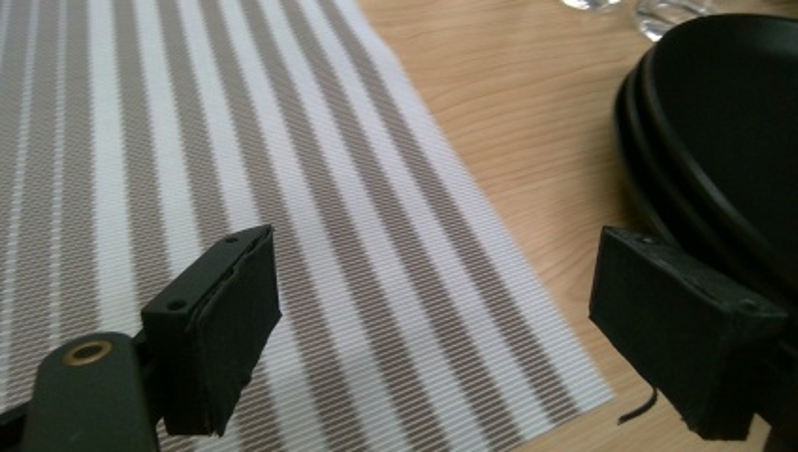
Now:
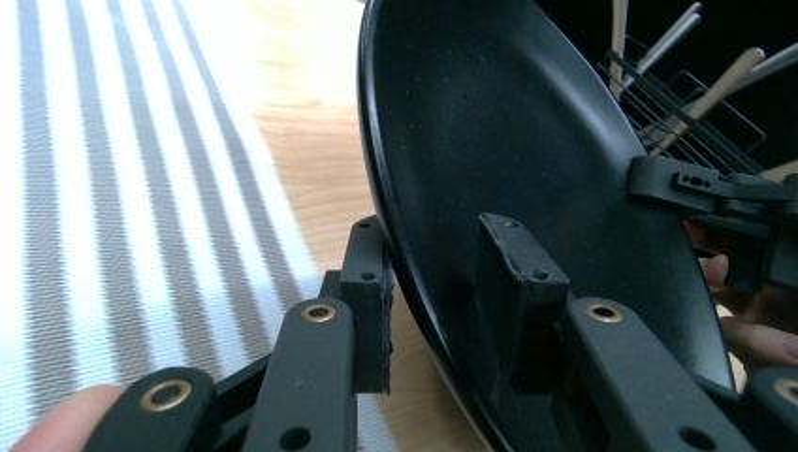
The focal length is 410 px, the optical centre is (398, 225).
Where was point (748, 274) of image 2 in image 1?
out of view
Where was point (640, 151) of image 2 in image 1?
out of view
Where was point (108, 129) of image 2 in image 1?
[239, 65]
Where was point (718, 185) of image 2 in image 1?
moved
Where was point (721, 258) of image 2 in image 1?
out of view
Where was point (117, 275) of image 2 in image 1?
[267, 200]
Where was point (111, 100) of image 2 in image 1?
[238, 38]
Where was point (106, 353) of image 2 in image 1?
hidden
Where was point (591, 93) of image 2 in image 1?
out of view
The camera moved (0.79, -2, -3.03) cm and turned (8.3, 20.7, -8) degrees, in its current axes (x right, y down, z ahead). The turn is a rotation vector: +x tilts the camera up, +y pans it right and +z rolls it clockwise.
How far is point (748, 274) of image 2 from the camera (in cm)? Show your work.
Same point in image 1: out of view, so can't triangulate
Estimated depth: about 21.3 cm
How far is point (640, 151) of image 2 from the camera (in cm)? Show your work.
Same point in image 1: out of view, so can't triangulate
Estimated depth: about 23.0 cm
